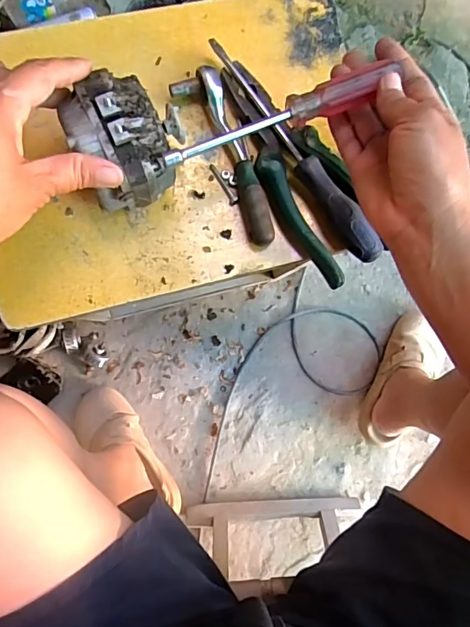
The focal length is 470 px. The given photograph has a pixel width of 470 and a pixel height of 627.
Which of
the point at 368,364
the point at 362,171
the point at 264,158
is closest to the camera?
the point at 362,171

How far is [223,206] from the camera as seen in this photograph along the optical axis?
15.59 inches

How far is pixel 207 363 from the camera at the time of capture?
2.655 feet

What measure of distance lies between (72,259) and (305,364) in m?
0.536

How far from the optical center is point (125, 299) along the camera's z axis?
1.252 feet

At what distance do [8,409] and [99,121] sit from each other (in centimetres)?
21.7

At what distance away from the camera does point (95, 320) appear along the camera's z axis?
2.643 ft

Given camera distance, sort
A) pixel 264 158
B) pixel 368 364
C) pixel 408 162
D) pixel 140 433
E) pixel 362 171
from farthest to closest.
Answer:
1. pixel 368 364
2. pixel 140 433
3. pixel 264 158
4. pixel 362 171
5. pixel 408 162

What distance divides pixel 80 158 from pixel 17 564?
271mm

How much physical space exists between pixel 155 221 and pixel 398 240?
0.640 feet

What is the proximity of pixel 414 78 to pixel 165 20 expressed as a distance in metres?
0.211

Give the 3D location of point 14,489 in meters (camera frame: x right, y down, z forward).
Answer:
(-0.153, 0.122, 0.324)

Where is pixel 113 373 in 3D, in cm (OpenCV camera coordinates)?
(-20.6, 10.3, 79.7)

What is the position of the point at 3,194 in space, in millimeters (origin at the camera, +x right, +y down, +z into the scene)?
(-122, -63, 247)

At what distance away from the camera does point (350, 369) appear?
0.834 meters

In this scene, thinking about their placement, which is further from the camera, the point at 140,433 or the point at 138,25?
the point at 140,433

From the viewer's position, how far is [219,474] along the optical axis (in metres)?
0.790

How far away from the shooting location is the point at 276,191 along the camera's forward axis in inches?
15.16

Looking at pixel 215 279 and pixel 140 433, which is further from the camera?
pixel 140 433

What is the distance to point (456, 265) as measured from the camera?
0.281 metres

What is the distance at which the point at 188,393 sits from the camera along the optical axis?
0.801m

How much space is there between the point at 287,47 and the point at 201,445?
60.4 cm

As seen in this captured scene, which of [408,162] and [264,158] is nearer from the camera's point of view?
[408,162]
